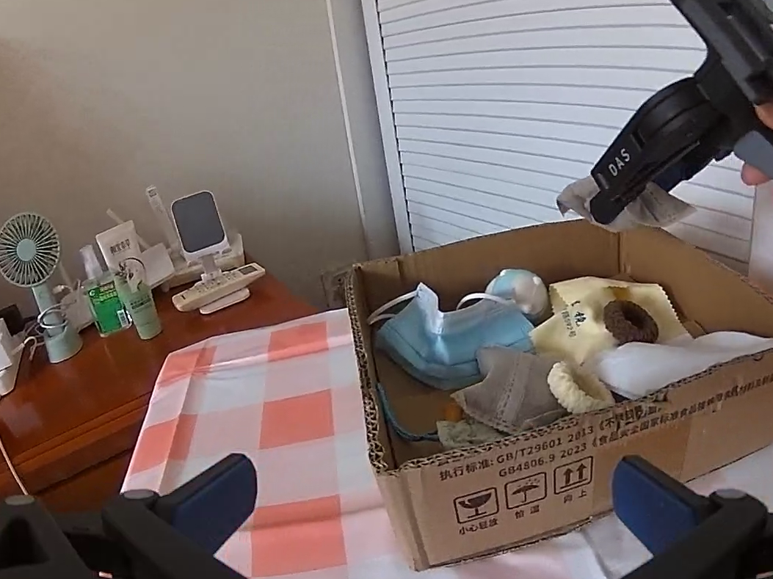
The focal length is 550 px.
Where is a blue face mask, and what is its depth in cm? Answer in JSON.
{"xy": [431, 342], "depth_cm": 36.0}
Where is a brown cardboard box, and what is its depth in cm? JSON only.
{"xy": [696, 425], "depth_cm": 25.5}
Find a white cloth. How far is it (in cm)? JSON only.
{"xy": [634, 368], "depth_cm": 31.8}
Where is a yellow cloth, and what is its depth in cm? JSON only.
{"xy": [573, 332], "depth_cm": 38.0}
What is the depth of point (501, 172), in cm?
81.1
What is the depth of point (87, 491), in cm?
52.8
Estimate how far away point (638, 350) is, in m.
0.327
